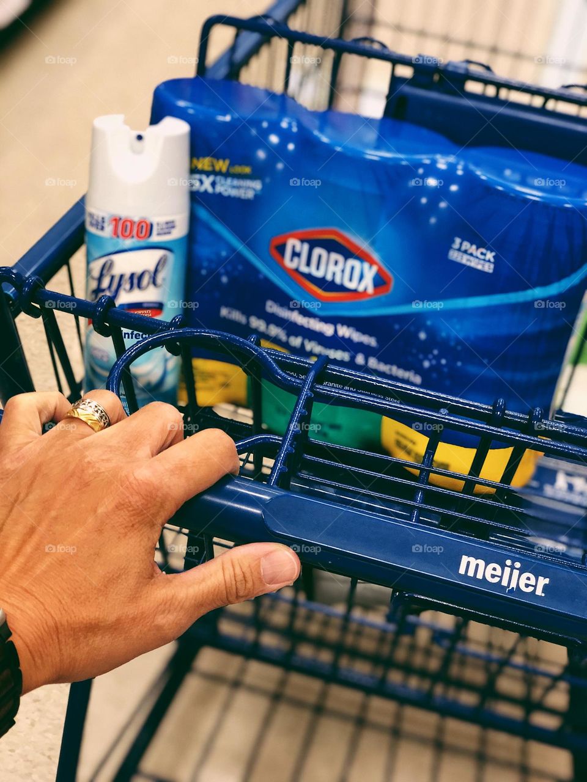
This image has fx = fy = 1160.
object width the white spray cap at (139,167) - 6.6 centimetres
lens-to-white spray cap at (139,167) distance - 76.9 centimetres
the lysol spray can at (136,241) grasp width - 6.6 centimetres
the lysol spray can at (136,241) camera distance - 78.0 centimetres
